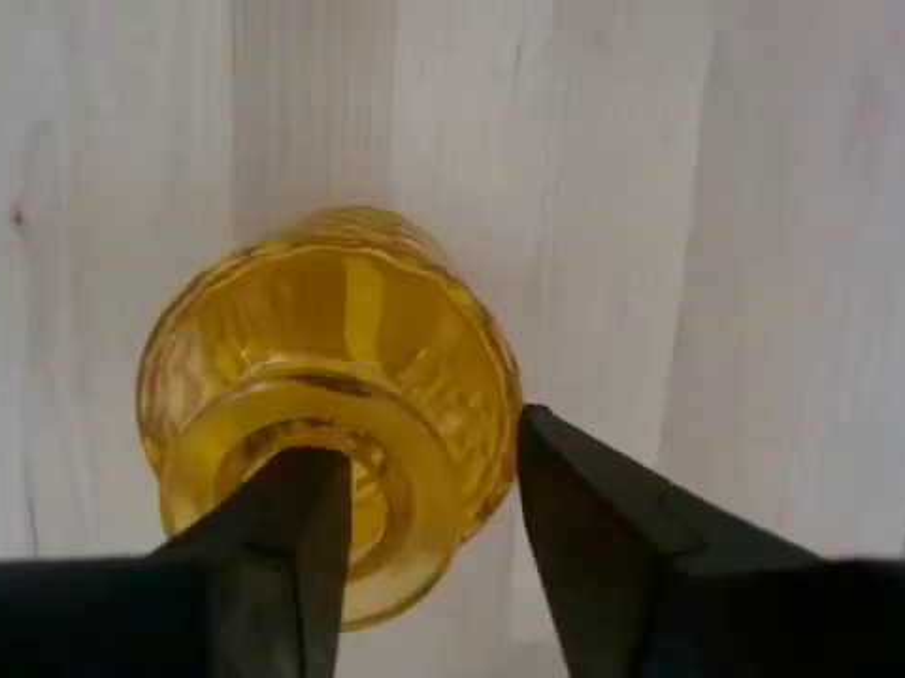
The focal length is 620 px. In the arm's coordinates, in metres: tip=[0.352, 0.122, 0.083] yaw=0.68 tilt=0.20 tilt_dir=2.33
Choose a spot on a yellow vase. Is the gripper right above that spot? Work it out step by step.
Yellow vase: pixel (327, 345)
Where the gripper would land: (434, 445)
Gap right in the picture ~ -0.018 m
Gap up in the picture ~ 0.019 m
Picture right, in the arm's axes = (cos(yaw), sin(yaw)) = (cos(0.68), sin(0.68)) = (0.778, 0.629)
Picture up, in the arm's axes = (-sin(yaw), cos(yaw)) = (-0.629, 0.778)
Move = gap right * picture right + gap up * picture up = -0.018 * (0.778, 0.629) + 0.019 * (-0.629, 0.778) = (-0.026, 0.003) m
Goal = tip + move = (0.352, 0.122) + (-0.026, 0.003) = (0.326, 0.125) m
Distance to move = sqrt((-0.026)**2 + 0.003**2) = 0.026 m
Lined up (within 0.02 m)? 0.026 >= 0.02, so no
